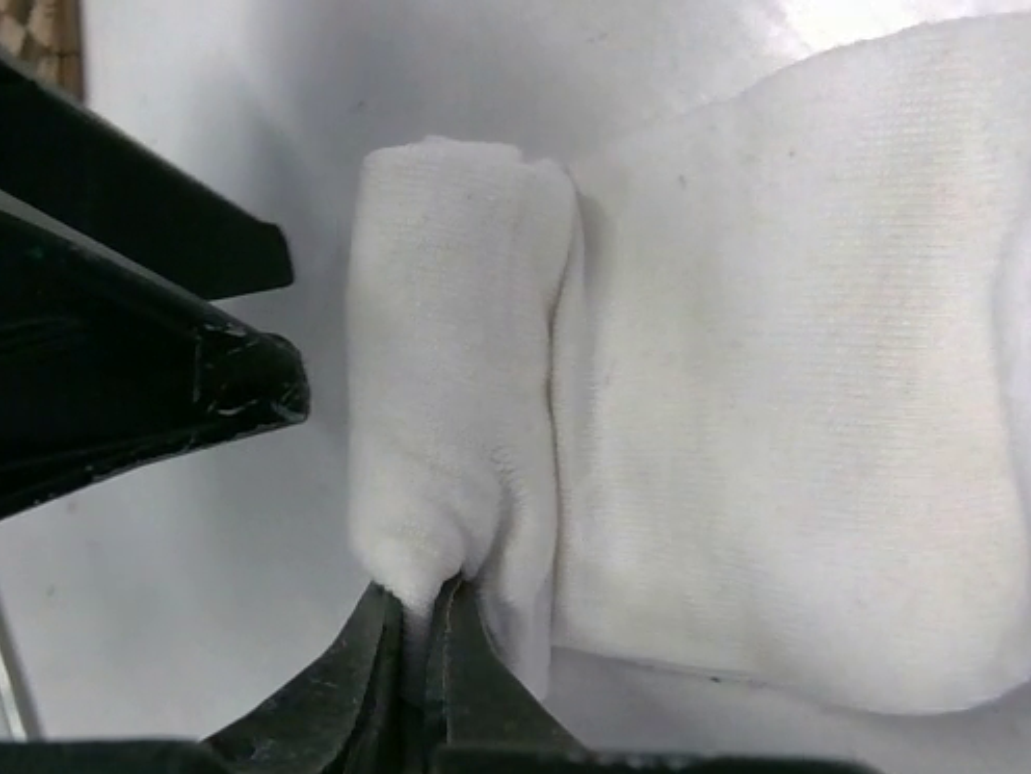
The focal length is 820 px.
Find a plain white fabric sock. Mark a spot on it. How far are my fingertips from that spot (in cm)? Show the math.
Where the fingertips would meet: at (424, 596), depth ≈ 14.9 cm
Plain white fabric sock: at (822, 333), depth ≈ 11.2 cm
Ahead = object depth - fingertip depth = 11.2 - 14.9 = -3.7 cm
Right of the fingertips ≈ 5.6 cm
Down from the fingertips ≈ -4.1 cm
Total distance = √(ahead² + right² + down²) = √((-3.7)² + 5.6² + (-4.1)²) = 7.9 cm
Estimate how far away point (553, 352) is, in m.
0.139
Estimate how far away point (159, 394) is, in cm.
12.7
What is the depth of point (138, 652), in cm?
26.5
